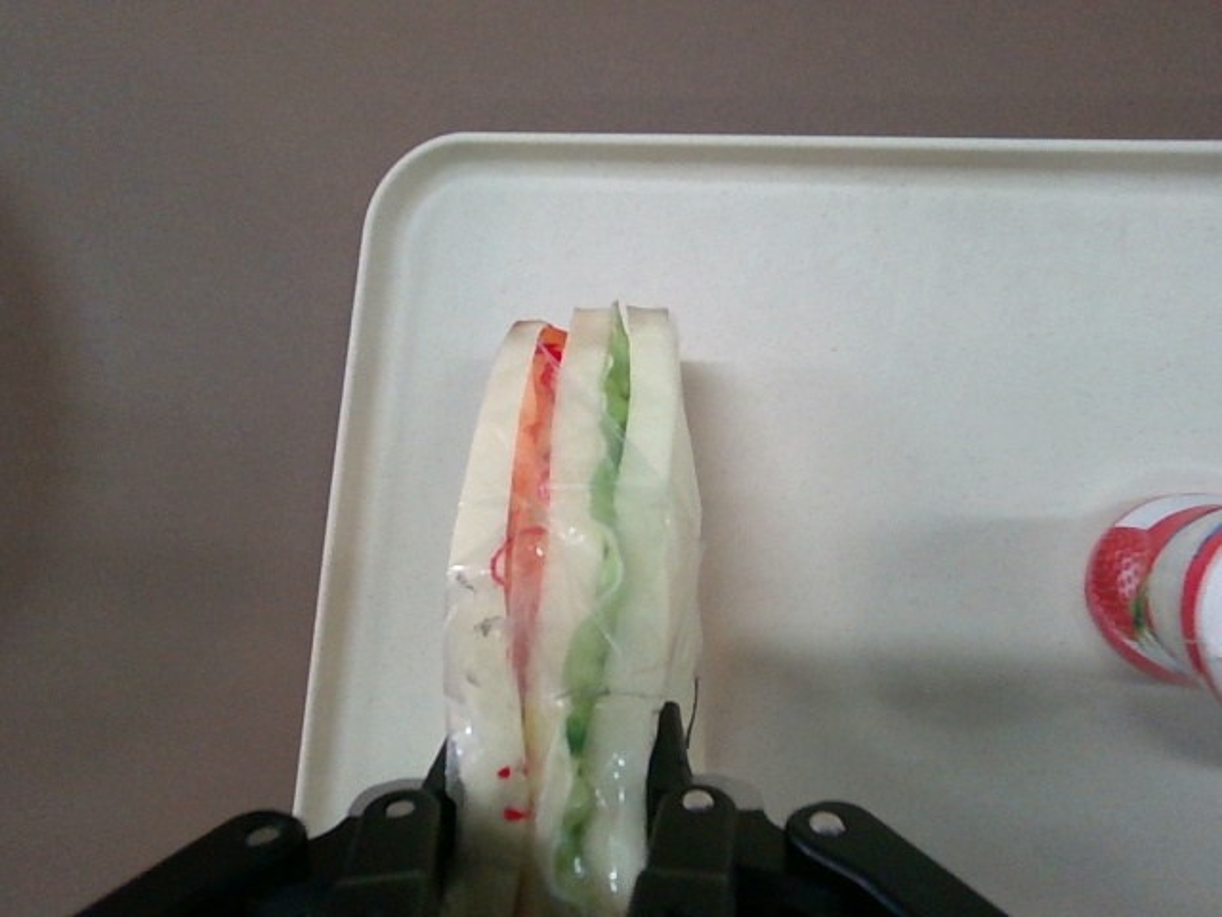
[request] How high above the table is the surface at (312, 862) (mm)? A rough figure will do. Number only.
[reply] 140
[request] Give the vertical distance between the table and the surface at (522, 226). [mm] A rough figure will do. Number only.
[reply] 0
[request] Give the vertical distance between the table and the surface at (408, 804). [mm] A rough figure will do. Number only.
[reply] 134
